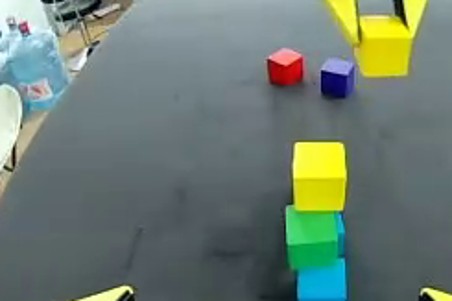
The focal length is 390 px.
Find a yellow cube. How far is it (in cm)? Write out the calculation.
Position in the image: (320, 161)
Endpoints: (319, 143), (319, 211)
Apparent size = 211 - 143 = 68 px
True size ~ 4.2 cm
Distance = focal length * true size / apparent size = 390 * 4.2 / 68 = 24.1 cm
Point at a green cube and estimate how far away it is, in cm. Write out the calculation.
Position in the image: (312, 231)
Endpoints: (312, 213), (312, 266)
Apparent size = 266 - 213 = 53 px
True size ~ 3.3 cm
Distance = focal length * true size / apparent size = 390 * 3.3 / 53 = 24.3 cm
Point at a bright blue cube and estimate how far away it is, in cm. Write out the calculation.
Position in the image: (320, 283)
Endpoints: (297, 287), (345, 287)
Apparent size = 345 - 297 = 48 px
True size ~ 3.0 cm
Distance = focal length * true size / apparent size = 390 * 3.0 / 48 = 24.4 cm
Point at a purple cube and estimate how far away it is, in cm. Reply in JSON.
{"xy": [336, 71], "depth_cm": 41.1}
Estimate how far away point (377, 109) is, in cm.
40.7
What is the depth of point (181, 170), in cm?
36.1
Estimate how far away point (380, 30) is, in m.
0.236
